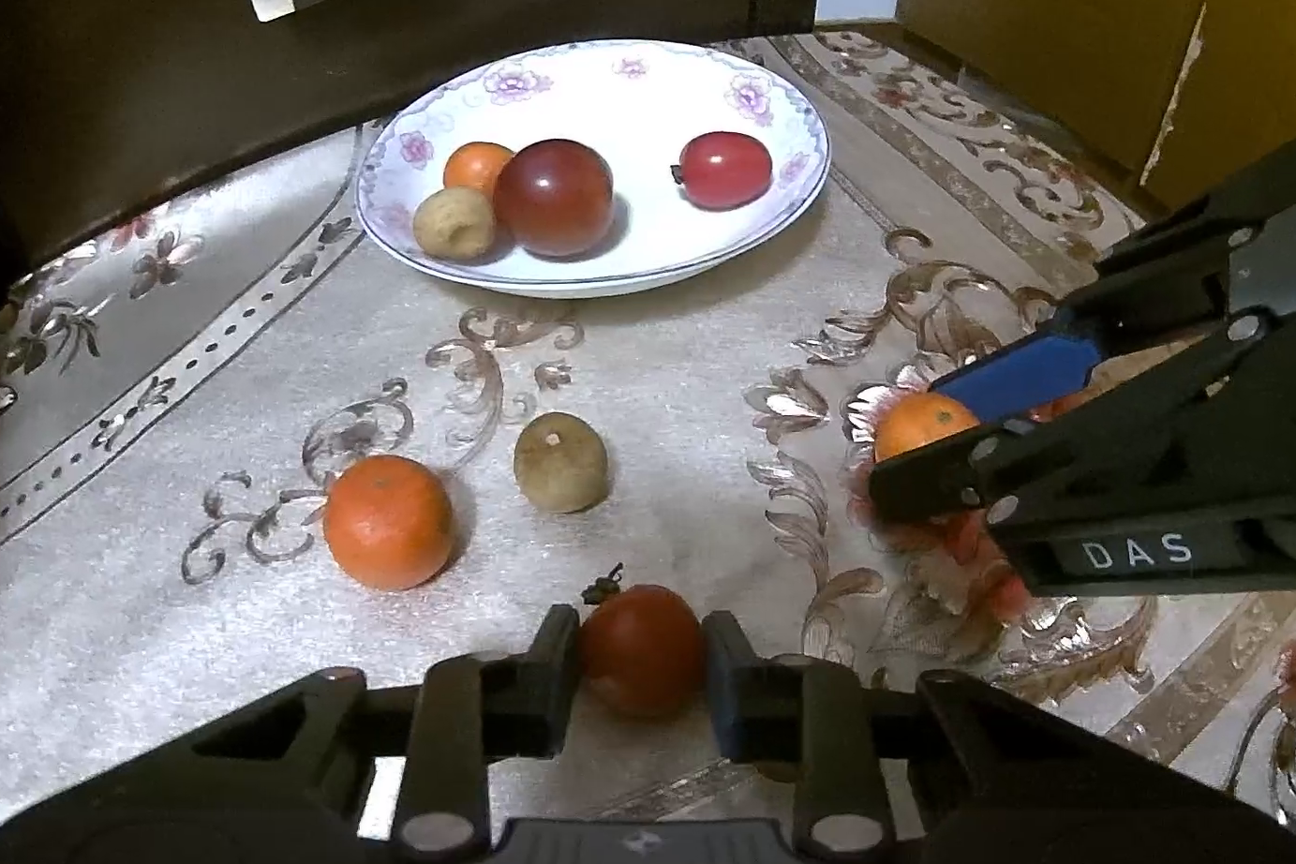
To place the small red tomato at (642, 638) at the loose mandarin, the robot would have to move it horizontally to the left in the image.
For the white flowered plate at (598, 287) versus the loose mandarin in the camera frame, the vertical direction is up.
Toward the small red tomato at (642, 638), the white flowered plate at (598, 287) must move in the image in this vertical direction: down.
The side of the image the loose mandarin must move toward to reach the white flowered plate at (598, 287) is the right.
